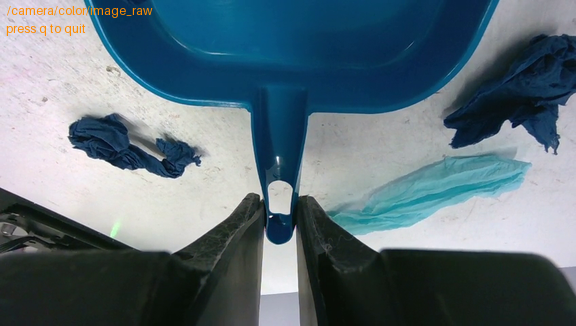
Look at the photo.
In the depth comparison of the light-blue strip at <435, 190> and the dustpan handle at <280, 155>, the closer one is the dustpan handle.
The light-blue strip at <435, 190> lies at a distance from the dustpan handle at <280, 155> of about 12.4 centimetres.
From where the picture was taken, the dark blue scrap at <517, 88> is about 12.5 centimetres away.
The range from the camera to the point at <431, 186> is 19.0 centimetres.
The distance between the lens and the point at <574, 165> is 18.7 centimetres.
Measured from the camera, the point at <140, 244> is 31.9 centimetres away.
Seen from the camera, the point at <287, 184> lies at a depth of 12.6 centimetres.
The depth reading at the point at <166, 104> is 15.6 centimetres.
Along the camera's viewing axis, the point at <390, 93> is 10.4 centimetres out.
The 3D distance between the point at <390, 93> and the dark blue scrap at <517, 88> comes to 6.6 centimetres.
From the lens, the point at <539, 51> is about 11.3 centimetres away.
